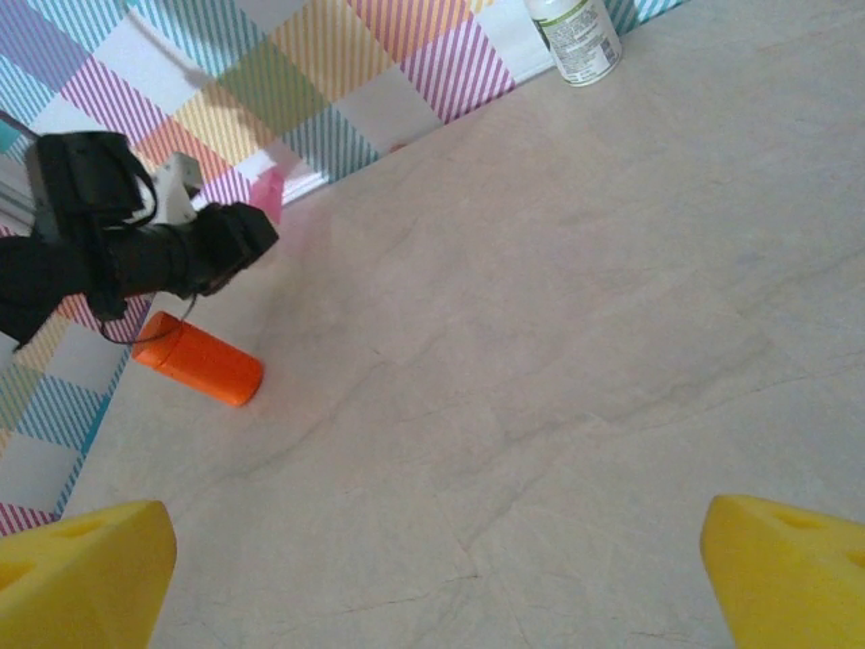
<question>Sweeping the orange vial farther from the white bottle at (577,33): fingers go on which side of the orange vial, right or left, in the camera view?</question>
<answer>right</answer>
<question>If this picture were rotated 180 degrees, would the orange vial end up to the right or left of the white bottle at (577,33)?</question>
<answer>right</answer>
